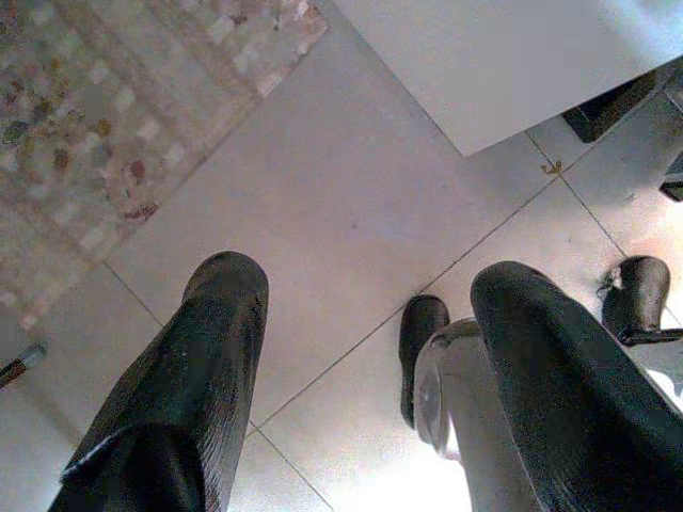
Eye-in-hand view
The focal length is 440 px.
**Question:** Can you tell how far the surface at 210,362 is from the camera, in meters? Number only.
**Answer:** 0.063

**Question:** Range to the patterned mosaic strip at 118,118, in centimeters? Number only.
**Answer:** 62.9

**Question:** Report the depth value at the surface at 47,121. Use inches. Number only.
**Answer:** 24.9

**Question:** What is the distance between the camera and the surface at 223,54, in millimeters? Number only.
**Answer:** 614

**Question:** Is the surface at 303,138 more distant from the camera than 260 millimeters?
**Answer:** Yep

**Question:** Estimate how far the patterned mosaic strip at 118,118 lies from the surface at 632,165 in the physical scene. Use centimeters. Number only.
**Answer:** 72.9

